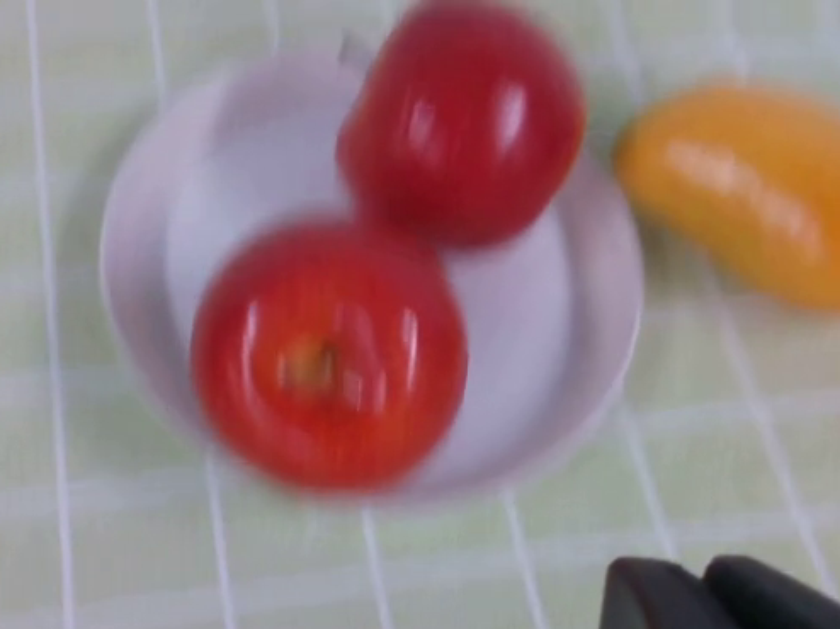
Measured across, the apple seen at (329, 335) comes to 79 millimeters.
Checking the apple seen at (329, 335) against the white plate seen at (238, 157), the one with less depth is the apple.
